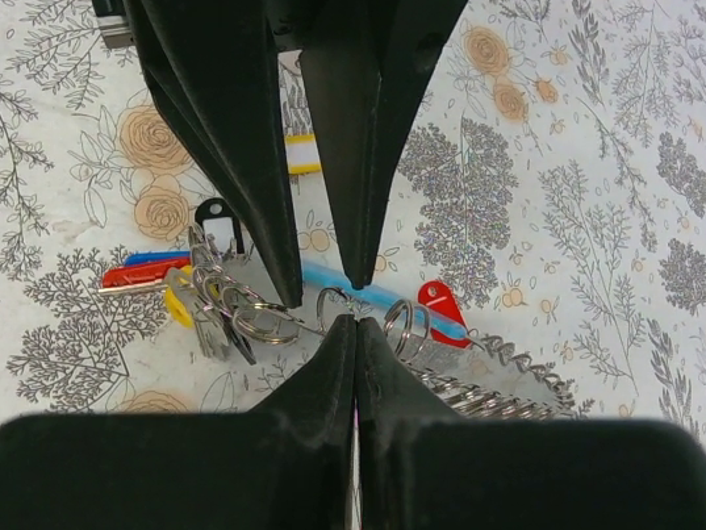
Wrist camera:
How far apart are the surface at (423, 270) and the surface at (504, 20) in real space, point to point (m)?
0.212 m
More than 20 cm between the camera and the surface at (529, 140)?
yes
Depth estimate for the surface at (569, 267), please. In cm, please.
34.6 cm
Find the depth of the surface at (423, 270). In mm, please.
303 mm
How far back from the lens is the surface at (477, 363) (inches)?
11.7 in
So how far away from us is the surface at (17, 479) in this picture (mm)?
32 mm
